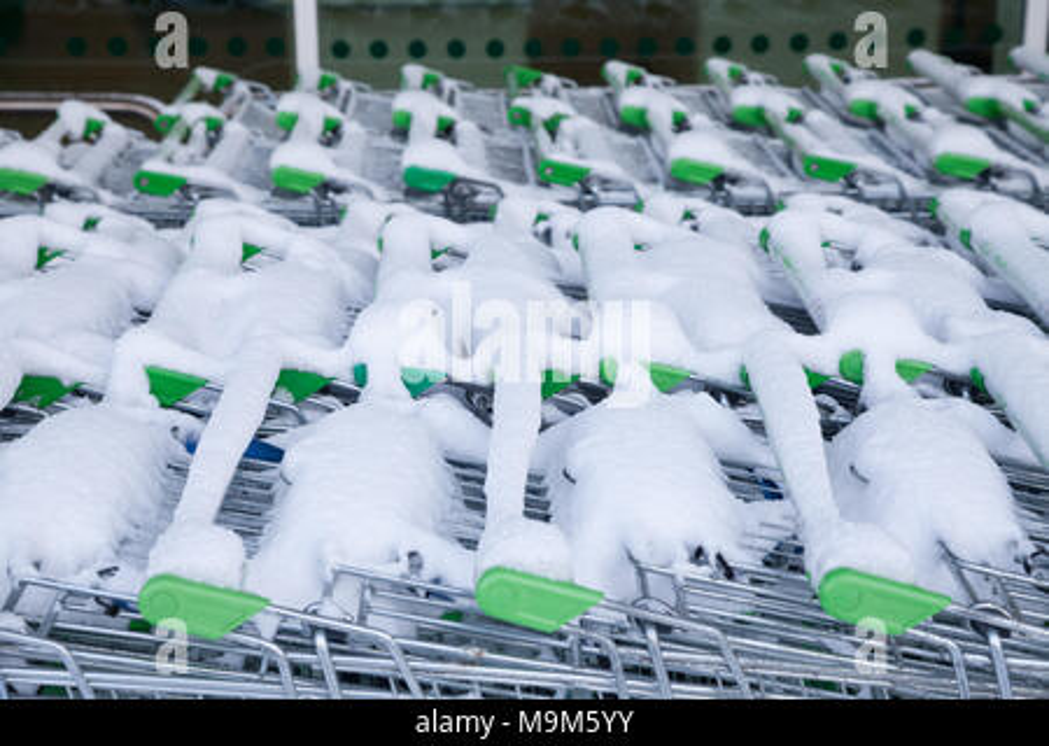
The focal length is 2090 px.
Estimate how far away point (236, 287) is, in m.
2.492
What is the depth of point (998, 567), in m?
2.049
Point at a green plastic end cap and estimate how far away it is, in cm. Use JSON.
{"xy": [196, 604], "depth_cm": 191.6}
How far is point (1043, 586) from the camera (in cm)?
203.0
